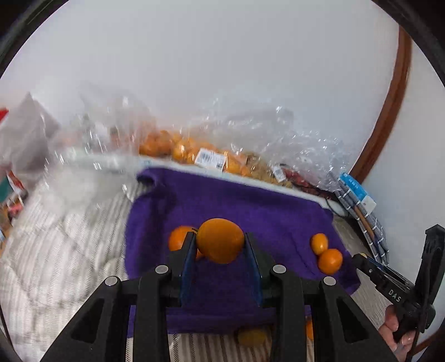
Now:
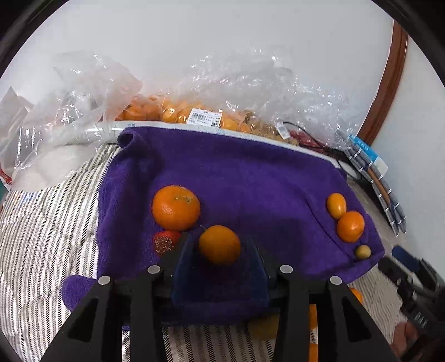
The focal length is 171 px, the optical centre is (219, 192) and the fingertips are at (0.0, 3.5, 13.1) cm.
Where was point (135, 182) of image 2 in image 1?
[154, 220]
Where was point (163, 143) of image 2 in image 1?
[176, 185]
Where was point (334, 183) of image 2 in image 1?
[320, 223]
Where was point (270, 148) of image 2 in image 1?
[266, 192]
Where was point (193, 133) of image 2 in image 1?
[201, 178]
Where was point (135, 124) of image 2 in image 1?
[151, 162]
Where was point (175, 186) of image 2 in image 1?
[187, 226]
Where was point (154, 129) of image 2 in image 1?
[169, 172]
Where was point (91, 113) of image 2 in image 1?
[112, 145]
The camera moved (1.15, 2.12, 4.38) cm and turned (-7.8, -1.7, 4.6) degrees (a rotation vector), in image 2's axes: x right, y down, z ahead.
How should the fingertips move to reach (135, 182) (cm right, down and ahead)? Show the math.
Same point in image 1: (154, 220)
Lens distortion: too large to triangulate
Depth by eye ≈ 14.9 cm
Right of the camera ≈ -8.0 cm
Down from the camera ≈ -1.0 cm
From the fingertips = (right, down, depth) − fingertips = (-8.0, -1.0, 14.9) − (0.0, 3.5, 13.1) = (-8.0, -4.5, 1.8) cm
If I closed now, would that point be between the fingertips? no
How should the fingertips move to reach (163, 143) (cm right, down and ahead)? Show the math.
Same point in image 1: (176, 185)
Lens distortion: too large to triangulate
Depth by eye ≈ 20.4 cm
Right of the camera ≈ -7.1 cm
Down from the camera ≈ -6.3 cm
From the fingertips = (right, down, depth) − fingertips = (-7.1, -6.3, 20.4) − (0.0, 3.5, 13.1) = (-7.1, -9.8, 7.3) cm
If I closed now, would that point be between the fingertips? no
